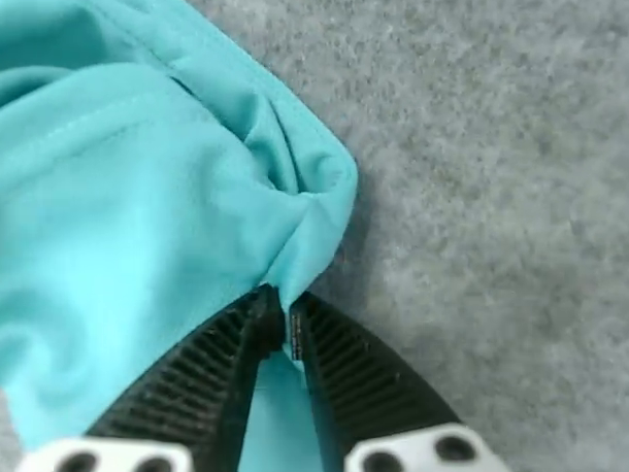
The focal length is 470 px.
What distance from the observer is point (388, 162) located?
13.8 centimetres

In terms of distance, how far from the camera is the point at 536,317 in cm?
14.7

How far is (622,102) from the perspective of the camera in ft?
0.407

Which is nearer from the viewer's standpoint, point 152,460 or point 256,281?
point 152,460

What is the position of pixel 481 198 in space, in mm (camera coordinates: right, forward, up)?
(49, 137, 11)

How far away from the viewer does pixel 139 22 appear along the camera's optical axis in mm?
137

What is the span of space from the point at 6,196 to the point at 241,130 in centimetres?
7.7

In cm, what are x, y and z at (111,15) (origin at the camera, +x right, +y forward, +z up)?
(-6.0, 13.7, 6.5)

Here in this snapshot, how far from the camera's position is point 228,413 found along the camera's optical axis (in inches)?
3.47

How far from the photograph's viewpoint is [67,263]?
147 millimetres

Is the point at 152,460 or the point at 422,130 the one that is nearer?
the point at 152,460

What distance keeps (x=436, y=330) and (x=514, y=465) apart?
6.1cm

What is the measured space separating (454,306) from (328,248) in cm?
4.8

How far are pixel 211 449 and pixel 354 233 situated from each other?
82 millimetres

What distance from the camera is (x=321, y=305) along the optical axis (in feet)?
0.408

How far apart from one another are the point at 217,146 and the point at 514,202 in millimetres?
88

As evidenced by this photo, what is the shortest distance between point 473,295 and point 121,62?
0.130 metres

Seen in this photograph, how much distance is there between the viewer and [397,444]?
0.253 feet

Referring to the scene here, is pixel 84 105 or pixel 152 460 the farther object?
pixel 84 105

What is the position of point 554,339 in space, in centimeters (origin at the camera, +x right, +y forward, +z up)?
(7.5, 14.9, -3.3)

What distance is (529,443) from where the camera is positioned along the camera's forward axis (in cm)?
16.3
